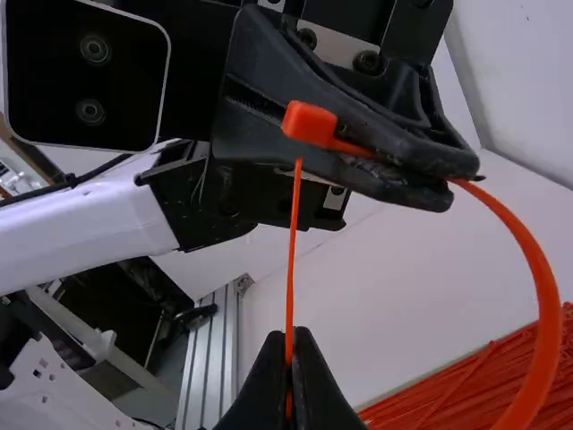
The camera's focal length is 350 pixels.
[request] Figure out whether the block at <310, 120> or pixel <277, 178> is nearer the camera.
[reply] the block at <310, 120>
